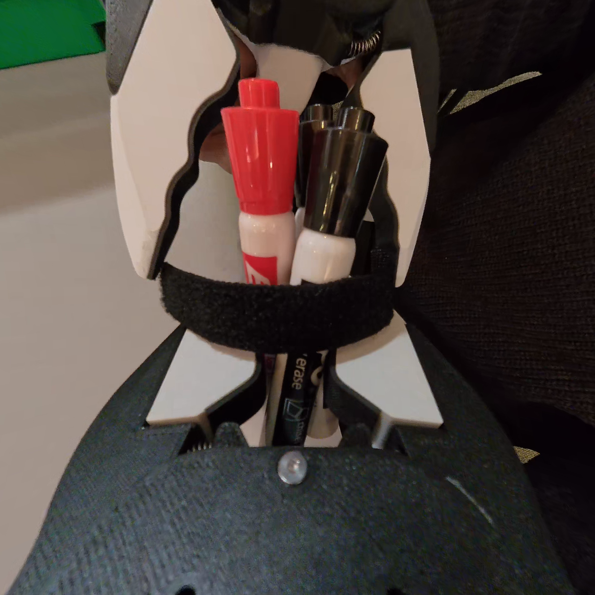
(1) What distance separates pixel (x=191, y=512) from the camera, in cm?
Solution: Approx. 4.4 cm.
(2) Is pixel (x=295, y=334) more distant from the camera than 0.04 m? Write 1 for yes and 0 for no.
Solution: 1
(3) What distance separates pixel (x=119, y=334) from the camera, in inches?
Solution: Approx. 8.9 in.
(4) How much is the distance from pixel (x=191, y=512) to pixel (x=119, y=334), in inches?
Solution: Approx. 9.2 in.
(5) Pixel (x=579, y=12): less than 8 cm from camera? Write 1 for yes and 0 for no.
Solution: 0
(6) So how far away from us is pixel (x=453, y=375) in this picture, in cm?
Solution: Approx. 7.4 cm.
